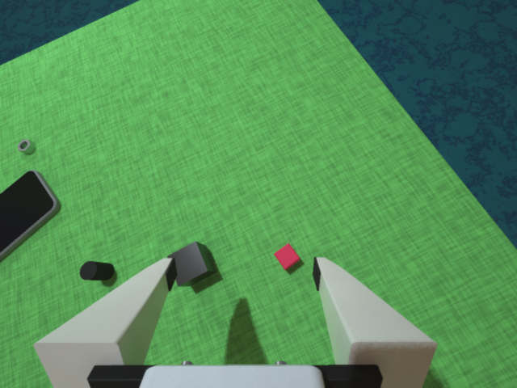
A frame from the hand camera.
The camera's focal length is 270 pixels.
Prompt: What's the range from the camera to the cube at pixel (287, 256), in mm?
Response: 246 mm.

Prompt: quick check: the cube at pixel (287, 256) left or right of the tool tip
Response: Right.

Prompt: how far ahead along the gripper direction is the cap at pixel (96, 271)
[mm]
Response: 71 mm.

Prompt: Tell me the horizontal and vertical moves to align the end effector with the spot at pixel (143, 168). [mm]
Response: Left by 127 mm and up by 9 mm.

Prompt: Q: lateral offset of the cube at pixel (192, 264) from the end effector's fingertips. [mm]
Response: Left by 51 mm.

